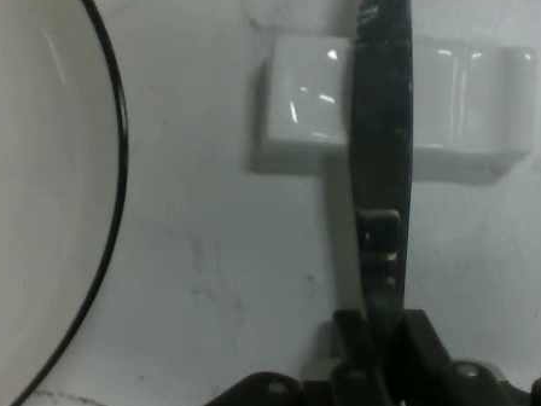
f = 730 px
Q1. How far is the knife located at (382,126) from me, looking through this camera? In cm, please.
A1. Close to 19.2 centimeters.

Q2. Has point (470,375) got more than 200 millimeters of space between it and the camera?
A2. No

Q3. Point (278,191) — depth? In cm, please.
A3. Looks like 20.6 centimeters.

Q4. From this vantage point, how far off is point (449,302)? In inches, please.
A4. About 7.9 inches from the camera.

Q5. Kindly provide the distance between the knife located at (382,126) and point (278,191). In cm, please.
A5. Looks like 3.5 centimeters.

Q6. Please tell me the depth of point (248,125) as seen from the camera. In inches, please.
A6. Point (248,125) sits about 8.2 inches away.

